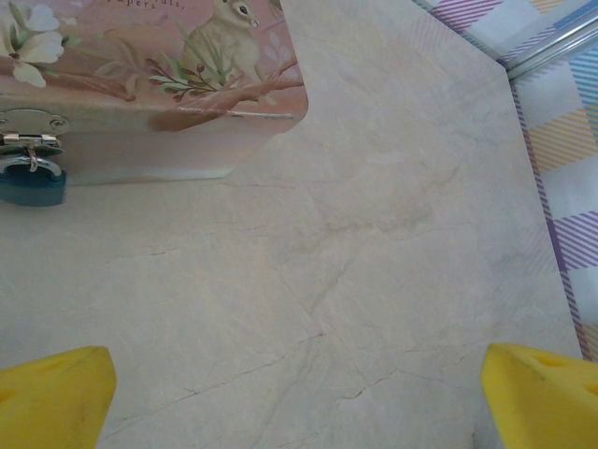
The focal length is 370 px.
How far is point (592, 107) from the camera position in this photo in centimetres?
60.3

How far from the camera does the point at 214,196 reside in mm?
240

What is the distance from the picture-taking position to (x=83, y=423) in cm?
8.2

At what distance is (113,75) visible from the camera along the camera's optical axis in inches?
5.19

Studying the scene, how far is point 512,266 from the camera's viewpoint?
1.524 ft

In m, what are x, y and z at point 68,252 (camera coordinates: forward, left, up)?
(0.183, 0.113, -0.013)

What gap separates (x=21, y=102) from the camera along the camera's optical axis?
114 millimetres

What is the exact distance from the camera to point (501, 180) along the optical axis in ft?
1.684

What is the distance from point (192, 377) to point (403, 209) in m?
0.246

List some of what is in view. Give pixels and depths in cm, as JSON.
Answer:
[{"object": "pink tin", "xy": [149, 84], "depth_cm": 13.9}, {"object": "metal hasp", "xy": [29, 126], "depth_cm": 12.3}, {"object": "padlock", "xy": [32, 184], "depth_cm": 14.9}]

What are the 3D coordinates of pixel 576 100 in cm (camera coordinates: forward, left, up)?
(62.2, -48.4, 21.4)

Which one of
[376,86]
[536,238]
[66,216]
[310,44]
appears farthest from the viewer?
[536,238]

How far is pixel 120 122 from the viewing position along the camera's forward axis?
0.137m

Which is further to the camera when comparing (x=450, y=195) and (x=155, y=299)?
(x=450, y=195)

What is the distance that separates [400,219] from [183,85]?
256 mm

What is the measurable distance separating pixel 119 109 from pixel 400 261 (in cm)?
26.9

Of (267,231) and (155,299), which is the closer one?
(155,299)

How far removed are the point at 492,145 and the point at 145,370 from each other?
1.752 feet
